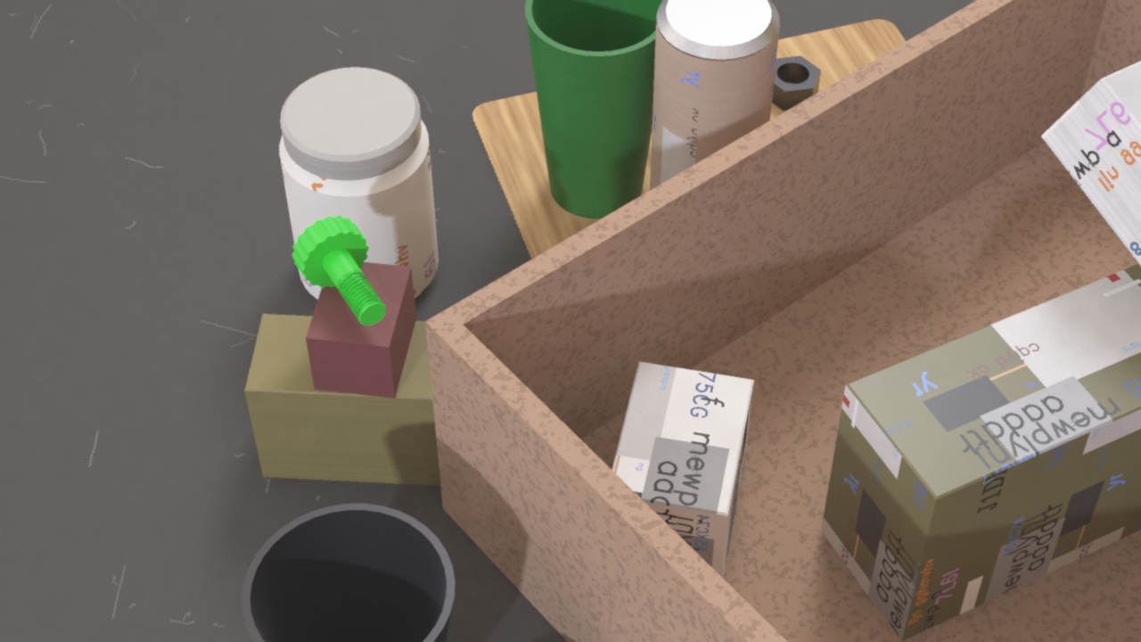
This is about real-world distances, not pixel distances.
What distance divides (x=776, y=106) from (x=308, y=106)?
0.27 m

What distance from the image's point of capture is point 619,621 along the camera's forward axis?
27.03 inches

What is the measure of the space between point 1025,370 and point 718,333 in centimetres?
16.5

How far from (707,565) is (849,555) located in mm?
150

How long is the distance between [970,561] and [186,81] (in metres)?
0.49

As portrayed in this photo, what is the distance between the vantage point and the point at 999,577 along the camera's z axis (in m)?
0.74

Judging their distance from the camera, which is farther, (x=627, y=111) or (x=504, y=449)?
(x=627, y=111)

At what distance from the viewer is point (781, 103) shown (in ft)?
3.12

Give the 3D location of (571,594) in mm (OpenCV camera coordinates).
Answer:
(1, 105, 713)

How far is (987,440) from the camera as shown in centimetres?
68.4

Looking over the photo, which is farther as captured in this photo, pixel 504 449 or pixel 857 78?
pixel 857 78

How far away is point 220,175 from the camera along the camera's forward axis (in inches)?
36.38

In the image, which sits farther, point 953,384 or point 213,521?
point 213,521

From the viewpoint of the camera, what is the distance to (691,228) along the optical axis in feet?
2.50

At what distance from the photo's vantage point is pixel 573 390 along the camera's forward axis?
778 mm

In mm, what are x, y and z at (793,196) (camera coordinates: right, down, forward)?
(96, -54, 800)

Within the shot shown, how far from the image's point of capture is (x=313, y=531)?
695mm
